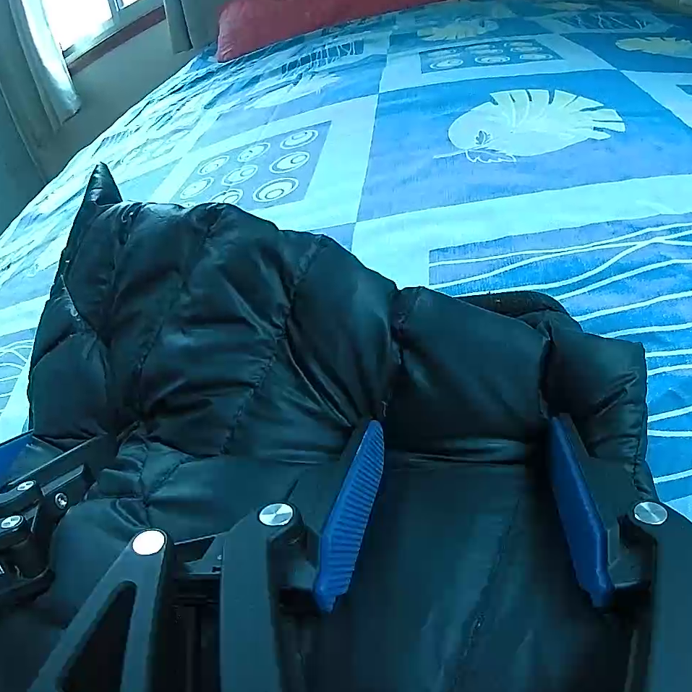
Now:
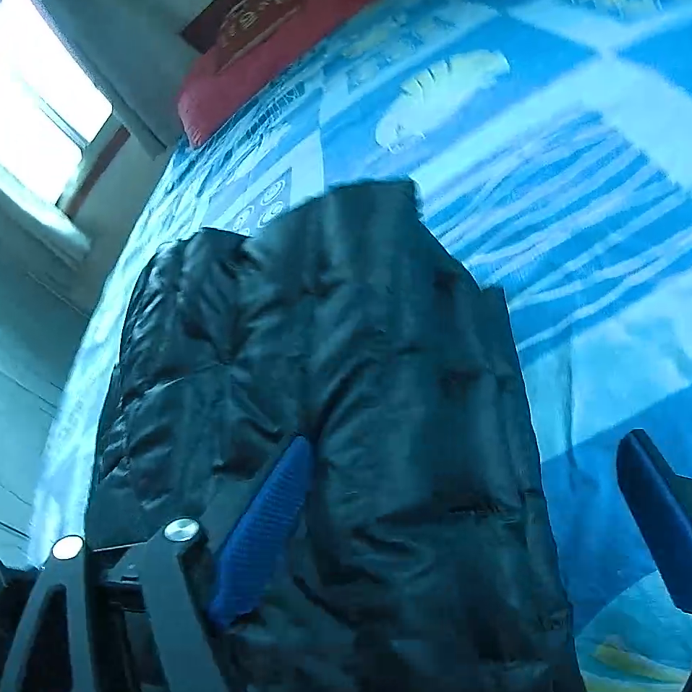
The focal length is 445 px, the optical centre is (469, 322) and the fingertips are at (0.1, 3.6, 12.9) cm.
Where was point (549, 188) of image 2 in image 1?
[677, 295]
